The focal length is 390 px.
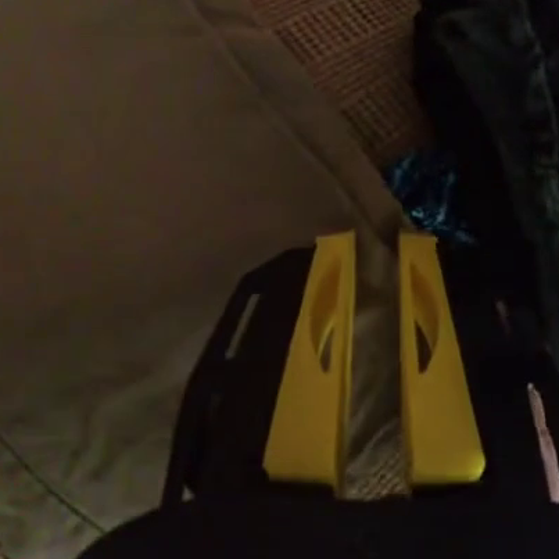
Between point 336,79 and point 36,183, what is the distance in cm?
18.4

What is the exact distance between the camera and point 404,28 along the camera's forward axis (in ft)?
0.785

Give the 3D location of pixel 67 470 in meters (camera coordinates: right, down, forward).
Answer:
(-0.104, 0.090, 0.166)

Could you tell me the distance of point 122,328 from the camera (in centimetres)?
17.9

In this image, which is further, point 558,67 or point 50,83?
point 50,83

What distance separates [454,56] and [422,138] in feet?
0.234

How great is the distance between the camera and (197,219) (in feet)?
0.621

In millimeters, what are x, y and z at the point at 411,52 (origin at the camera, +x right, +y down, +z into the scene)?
(88, -163, 237)

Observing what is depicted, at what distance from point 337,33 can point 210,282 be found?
0.606ft

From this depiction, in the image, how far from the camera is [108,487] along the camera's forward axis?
168 mm

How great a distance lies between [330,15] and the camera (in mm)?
231

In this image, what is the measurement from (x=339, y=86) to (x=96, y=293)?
183mm

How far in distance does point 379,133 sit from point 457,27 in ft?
0.273

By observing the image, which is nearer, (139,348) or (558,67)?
(558,67)

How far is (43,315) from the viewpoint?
173 mm

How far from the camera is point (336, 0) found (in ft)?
0.766

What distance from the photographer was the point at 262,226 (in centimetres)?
19.4

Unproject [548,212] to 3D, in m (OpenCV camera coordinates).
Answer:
(0.112, -0.027, 0.135)

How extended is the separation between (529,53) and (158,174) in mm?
183

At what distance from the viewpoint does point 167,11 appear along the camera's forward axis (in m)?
0.197
